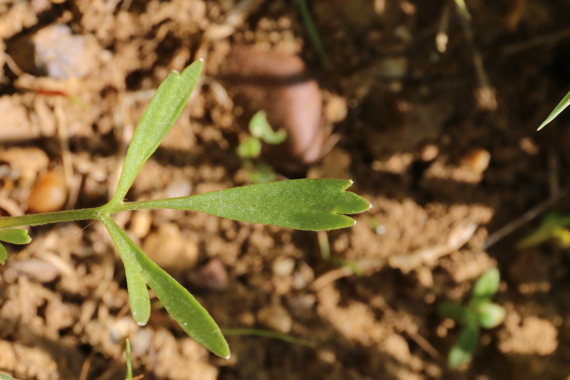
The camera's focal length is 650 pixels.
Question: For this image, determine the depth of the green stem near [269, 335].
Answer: Roughly 3.5 inches.

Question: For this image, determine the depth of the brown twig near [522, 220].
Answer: Roughly 3.9 inches.

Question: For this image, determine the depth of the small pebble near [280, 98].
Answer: Roughly 3.5 inches.

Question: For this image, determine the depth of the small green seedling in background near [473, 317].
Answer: Roughly 3.7 inches.

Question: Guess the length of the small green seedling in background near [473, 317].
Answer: Estimated 0.6 inches.

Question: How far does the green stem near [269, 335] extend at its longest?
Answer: 0.5 inches or so.

